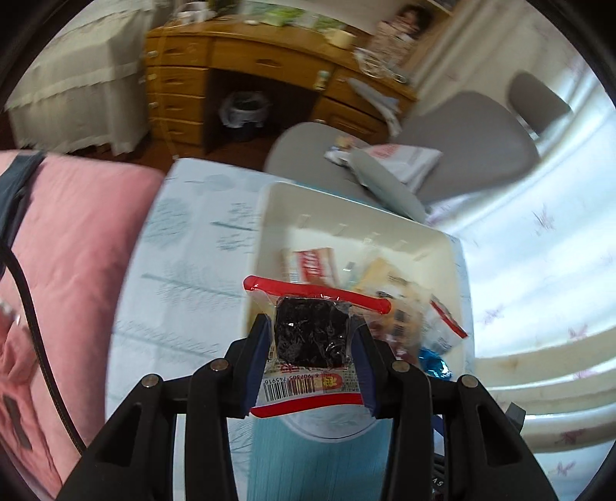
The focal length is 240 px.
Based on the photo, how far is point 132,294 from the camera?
25.3 centimetres

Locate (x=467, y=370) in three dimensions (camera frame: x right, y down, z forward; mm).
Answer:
(342, 233, 380)

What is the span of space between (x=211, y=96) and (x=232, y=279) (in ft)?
3.45

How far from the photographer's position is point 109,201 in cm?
39.0

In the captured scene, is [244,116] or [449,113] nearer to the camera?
[449,113]

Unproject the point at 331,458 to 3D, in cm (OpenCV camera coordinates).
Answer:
(3.6, 28.0, 25.1)

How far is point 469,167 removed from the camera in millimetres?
464

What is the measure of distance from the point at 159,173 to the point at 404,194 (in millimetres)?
585

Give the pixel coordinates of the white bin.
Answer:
(270, 216)

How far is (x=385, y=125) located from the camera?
0.86m

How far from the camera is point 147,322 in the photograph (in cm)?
24.9

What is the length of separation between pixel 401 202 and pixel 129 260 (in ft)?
1.91

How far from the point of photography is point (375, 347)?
0.09 m

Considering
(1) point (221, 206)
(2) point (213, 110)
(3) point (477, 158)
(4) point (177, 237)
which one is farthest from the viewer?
(2) point (213, 110)

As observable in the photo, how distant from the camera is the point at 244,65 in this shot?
2.201 feet

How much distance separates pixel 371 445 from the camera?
0.895 feet

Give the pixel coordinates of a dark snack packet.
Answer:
(313, 336)

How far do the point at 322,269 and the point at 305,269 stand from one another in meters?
0.03

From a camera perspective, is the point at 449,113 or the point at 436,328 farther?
the point at 449,113
